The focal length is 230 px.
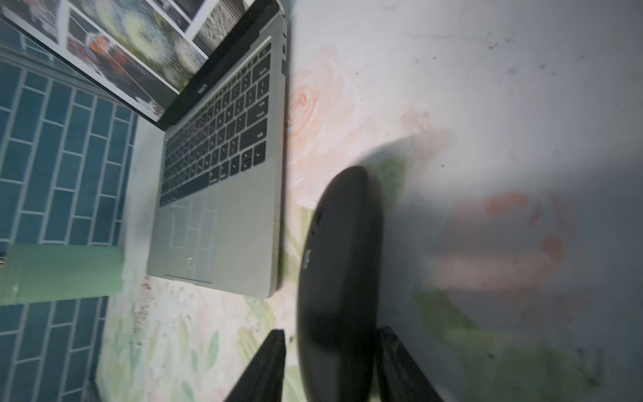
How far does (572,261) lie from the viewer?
0.071 m

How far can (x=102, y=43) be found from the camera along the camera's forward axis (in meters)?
0.257

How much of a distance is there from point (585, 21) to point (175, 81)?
356mm

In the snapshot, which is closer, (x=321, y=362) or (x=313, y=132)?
(x=321, y=362)

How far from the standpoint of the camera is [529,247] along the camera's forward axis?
0.254 feet

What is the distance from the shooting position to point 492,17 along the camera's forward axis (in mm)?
95

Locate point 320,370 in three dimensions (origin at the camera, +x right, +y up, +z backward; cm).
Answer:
(-0.1, -6.0, -8.8)

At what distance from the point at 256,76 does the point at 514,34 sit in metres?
0.185

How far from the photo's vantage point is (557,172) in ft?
0.248

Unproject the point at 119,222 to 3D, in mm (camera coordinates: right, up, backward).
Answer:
(-593, -42, -654)

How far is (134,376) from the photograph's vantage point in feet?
1.121

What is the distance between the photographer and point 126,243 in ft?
1.662

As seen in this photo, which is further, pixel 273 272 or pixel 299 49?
pixel 299 49

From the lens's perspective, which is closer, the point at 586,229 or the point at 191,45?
the point at 586,229

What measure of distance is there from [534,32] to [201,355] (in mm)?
308

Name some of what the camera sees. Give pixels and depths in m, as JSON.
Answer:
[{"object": "flat black mouse", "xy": [340, 243], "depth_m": 0.095}]

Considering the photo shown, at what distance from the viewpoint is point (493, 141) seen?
0.088 metres
